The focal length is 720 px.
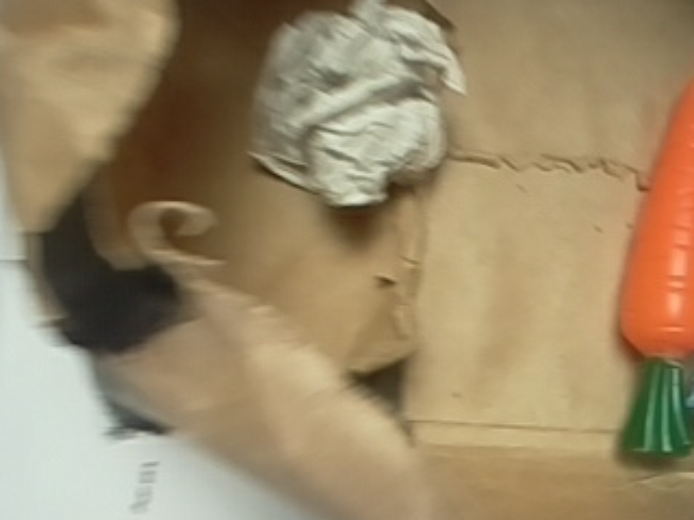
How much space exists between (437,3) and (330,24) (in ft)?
0.18

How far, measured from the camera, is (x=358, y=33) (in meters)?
0.22

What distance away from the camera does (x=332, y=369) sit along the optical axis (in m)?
0.12

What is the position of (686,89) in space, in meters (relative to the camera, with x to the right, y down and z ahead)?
(0.115, -0.059, 0.241)

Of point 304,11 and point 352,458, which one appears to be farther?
point 304,11

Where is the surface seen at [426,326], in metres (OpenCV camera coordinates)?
(0.026, 0.022, 0.239)

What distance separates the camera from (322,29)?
230 mm

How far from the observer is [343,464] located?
0.365ft

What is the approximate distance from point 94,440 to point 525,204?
168 mm

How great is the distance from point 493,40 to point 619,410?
0.14 m

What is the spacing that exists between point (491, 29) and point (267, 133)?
3.54 inches

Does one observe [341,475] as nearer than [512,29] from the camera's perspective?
Yes

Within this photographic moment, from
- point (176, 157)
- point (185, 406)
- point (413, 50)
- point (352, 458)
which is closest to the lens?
point (352, 458)

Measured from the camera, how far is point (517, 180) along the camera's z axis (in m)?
0.25

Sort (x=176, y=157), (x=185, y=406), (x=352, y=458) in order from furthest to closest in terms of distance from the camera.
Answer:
(x=176, y=157)
(x=185, y=406)
(x=352, y=458)

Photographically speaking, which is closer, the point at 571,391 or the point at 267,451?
the point at 267,451

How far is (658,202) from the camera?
22.9 centimetres

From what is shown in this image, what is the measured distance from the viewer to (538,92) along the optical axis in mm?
257

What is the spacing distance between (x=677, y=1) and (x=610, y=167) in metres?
0.07

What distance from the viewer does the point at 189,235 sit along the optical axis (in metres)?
0.12

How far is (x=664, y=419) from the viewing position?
20.9 cm

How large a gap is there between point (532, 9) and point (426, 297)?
0.11m

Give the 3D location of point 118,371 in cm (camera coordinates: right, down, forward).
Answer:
(-4.3, 2.1, 13.7)
